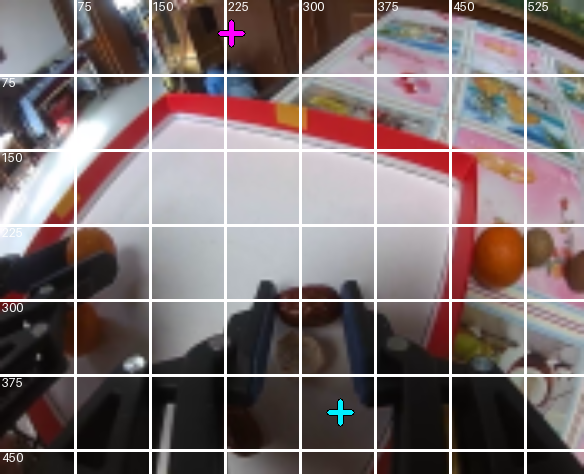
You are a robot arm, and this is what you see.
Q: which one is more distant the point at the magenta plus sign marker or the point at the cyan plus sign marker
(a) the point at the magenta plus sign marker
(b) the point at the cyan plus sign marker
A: (a)
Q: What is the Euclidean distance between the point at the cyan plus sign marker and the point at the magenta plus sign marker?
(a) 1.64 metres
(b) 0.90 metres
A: (a)
